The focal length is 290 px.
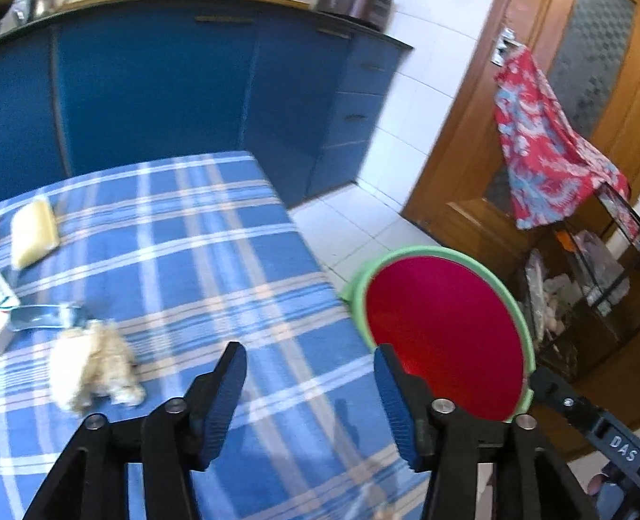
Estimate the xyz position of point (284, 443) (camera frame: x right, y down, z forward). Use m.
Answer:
(-0.021, 0.112, 0.152)

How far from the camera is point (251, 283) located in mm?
231

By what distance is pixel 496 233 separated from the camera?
110.8 centimetres

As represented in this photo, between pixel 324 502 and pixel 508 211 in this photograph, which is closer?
pixel 324 502

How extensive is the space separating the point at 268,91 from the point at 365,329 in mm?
723

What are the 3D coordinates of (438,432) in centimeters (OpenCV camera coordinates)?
(3.4, 4.8, 6.7)

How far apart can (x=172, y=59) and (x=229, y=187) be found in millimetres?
411

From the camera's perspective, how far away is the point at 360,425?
17.1 cm

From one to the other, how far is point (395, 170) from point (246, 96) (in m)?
0.87

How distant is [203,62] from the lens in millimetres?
501

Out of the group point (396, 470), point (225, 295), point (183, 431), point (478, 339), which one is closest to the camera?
point (183, 431)

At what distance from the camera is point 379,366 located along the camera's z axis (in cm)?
10.8

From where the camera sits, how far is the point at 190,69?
1.610 feet

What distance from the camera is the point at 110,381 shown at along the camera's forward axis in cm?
12.5

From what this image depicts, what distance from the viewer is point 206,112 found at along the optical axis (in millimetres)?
606

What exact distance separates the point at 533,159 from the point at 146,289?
39.33 inches
